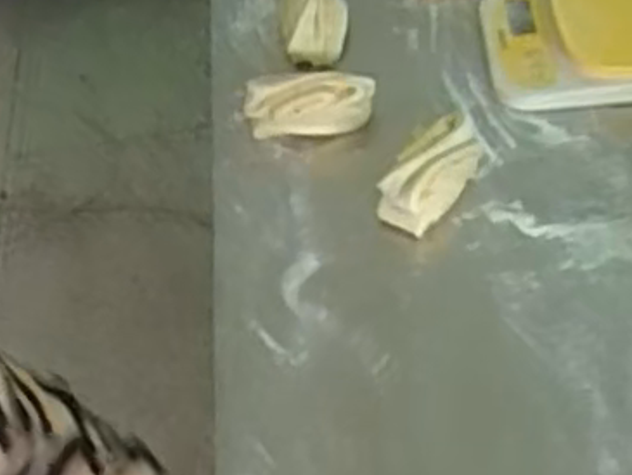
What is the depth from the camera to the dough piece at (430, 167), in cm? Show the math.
Edge pixels: (469, 117), (388, 225)
True span across the view ≈ 9.6 cm
Apparent span = √((469 − 388)² + (225 − 117)²) = 135 px
Focal length ≈ 1090 px
Depth = focal length × true span / apparent span = 1090 × 9.6 / 135 = 77.5 cm
